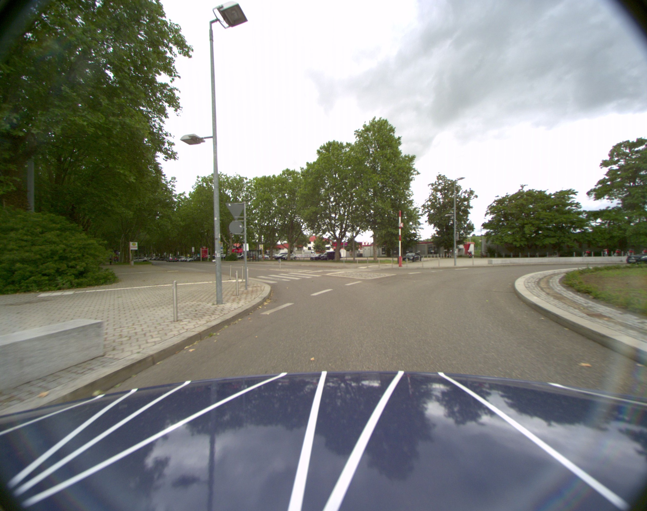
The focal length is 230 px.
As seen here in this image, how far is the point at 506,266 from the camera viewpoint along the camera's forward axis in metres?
21.6

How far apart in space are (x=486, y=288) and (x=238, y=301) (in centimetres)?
1047

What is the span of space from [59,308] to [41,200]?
1712 centimetres

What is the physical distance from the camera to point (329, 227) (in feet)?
119

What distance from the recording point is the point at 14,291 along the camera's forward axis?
362 inches

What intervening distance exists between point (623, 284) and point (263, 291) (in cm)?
1386

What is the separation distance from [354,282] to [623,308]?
9874 millimetres

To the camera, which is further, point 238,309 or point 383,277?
point 383,277

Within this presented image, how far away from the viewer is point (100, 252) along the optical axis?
41.8 feet

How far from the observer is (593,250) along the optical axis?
111 feet

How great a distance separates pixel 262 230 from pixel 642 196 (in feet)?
204

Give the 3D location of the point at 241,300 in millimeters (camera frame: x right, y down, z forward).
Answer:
(-2979, 1512, 8094)

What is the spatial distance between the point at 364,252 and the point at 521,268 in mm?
40927

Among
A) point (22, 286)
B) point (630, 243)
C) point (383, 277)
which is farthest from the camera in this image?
point (630, 243)

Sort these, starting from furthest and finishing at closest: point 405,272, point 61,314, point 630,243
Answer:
point 630,243 → point 405,272 → point 61,314

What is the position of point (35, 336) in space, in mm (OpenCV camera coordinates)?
(-5887, 1596, 4624)

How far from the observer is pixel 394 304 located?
25.2ft

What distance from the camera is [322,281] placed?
1386 cm

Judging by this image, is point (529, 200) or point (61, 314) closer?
point (61, 314)

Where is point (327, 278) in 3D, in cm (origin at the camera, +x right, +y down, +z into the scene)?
(19, 142, 1572)

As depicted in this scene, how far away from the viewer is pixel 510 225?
118 feet

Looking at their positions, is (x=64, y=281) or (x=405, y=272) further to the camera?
(x=405, y=272)

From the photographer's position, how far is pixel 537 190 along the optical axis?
117ft
